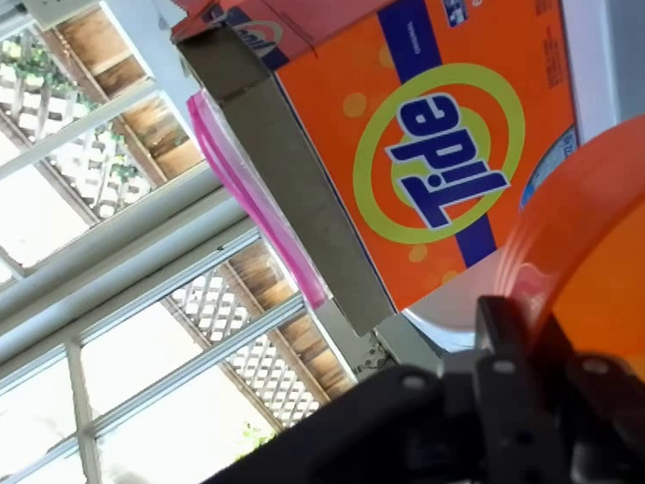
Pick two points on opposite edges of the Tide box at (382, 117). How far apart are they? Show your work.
True size ≈ 21.6 cm
Opposite edges: (267, 189), (558, 8)
Size in the image = √((558 − 267)² + (189 − 8)²) = 343 px
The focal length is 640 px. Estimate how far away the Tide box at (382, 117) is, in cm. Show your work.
Distance = focal length × true size ÷ size in the image = 640 × 21.6 ÷ 343 = 40.3 cm
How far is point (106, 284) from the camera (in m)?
1.315
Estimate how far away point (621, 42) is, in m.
0.391
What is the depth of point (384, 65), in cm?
37.6
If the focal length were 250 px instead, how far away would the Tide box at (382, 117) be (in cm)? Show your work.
Distance = focal length × true size ÷ size in the image = 250 × 21.6 ÷ 343 = 15.7 cm
